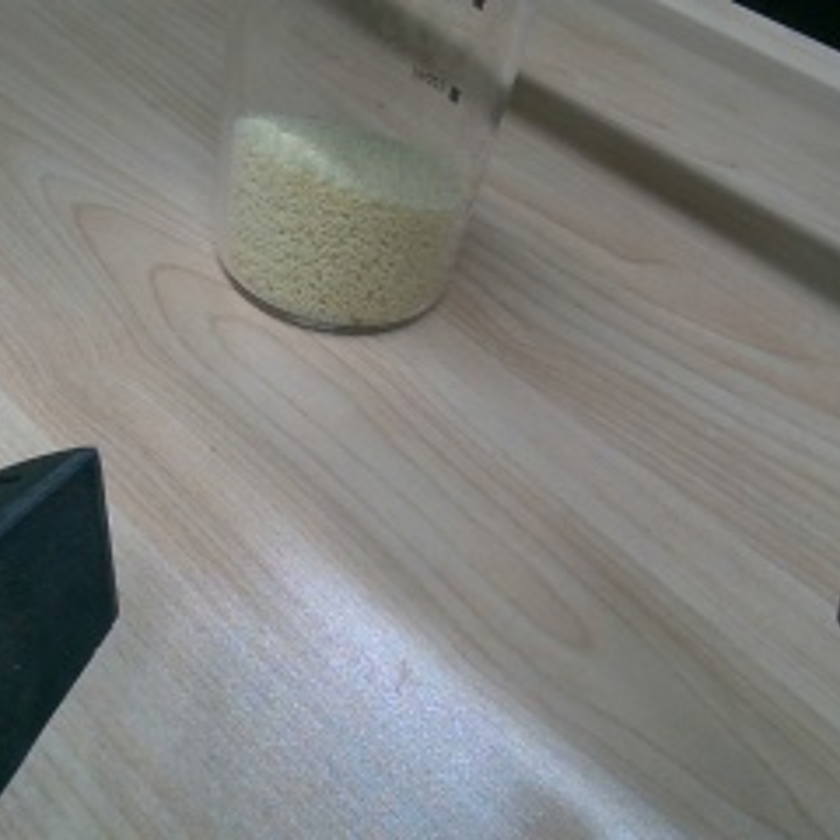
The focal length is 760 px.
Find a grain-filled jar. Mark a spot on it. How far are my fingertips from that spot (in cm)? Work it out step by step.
Where the fingertips would meet: at (468, 478), depth: about 11.2 cm
Grain-filled jar: at (369, 78), depth: about 13.4 cm
Ahead = object depth - fingertip depth = 13.4 - 11.2 = 2.2 cm
Right of the fingertips: about -1.6 cm
Down from the fingertips: about -6.9 cm
Distance = sqrt(ahead^2 + right^2 + down^2) = sqrt(2.2^2 + (-1.6)^2 + (-6.9)^2) = 7.4 cm
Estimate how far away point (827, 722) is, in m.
0.133
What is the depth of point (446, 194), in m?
0.156
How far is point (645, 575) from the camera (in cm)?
14.6
